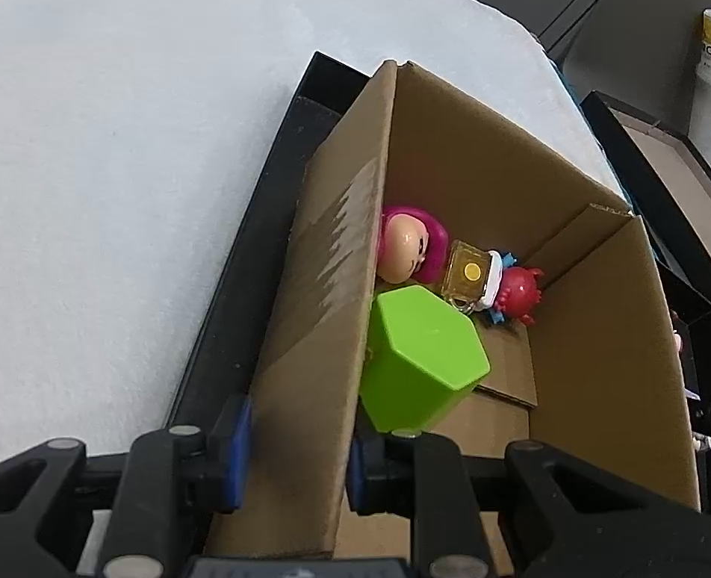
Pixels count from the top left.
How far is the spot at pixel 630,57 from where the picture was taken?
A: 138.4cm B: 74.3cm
B: 74.3cm
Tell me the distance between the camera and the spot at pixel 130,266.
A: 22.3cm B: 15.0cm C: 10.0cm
A: 22.3cm
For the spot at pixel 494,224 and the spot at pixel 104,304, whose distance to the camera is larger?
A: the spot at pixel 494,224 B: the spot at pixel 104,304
A: the spot at pixel 494,224
